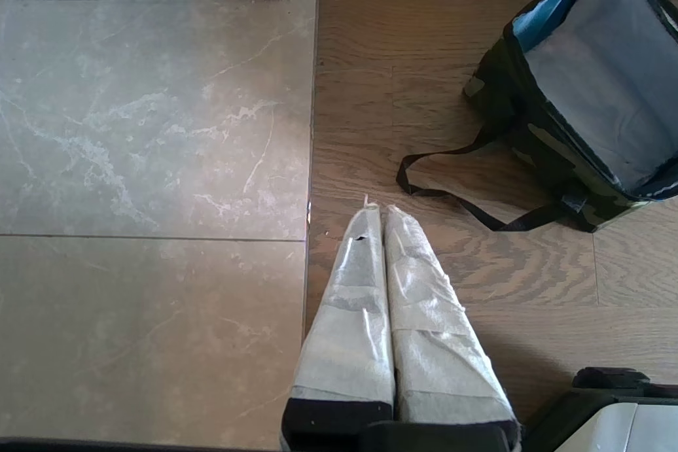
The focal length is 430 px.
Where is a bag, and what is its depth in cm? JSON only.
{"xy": [600, 89], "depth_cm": 67.1}
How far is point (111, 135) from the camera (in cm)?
70.9
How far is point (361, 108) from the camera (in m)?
0.704
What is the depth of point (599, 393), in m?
0.440
